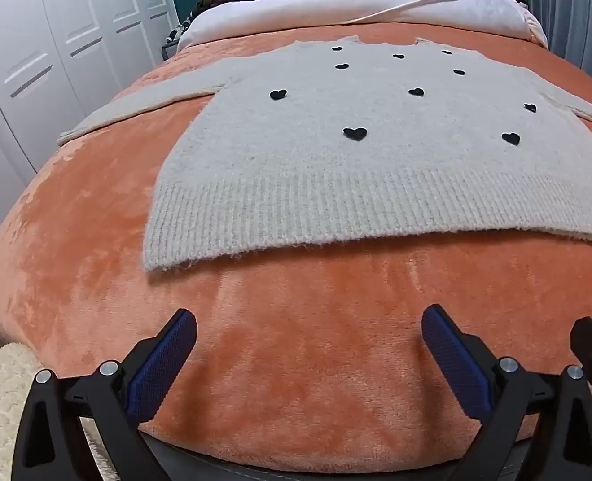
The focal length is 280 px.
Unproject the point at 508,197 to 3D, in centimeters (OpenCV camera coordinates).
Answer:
(14.3, -2.7, 14.4)

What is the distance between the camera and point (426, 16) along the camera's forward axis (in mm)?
689

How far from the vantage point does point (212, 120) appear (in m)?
0.265

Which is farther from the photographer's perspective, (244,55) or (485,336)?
(244,55)

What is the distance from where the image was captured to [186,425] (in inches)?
4.03

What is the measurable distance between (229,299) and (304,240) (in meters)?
0.052

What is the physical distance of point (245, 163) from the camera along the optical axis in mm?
201

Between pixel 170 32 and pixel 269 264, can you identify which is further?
pixel 170 32

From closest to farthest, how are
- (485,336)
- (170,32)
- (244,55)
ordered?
(485,336)
(244,55)
(170,32)

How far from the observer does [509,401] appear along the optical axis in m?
0.046

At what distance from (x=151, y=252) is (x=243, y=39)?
32.63 inches

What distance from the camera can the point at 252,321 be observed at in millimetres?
133

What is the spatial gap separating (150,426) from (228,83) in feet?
1.289

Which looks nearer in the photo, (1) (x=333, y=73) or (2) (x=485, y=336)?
(2) (x=485, y=336)

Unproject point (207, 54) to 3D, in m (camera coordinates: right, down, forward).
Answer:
(-0.254, -0.512, 0.613)

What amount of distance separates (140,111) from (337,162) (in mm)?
372

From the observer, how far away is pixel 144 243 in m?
0.154

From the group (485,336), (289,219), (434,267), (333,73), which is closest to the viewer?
(485,336)

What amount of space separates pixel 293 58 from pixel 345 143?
0.965ft

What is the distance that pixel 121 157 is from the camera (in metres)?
0.274

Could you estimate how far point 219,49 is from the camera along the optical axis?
2.091 feet

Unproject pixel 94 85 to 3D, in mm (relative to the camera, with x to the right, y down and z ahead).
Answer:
(-1009, -744, 926)

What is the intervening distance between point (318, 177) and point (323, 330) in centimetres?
9.9
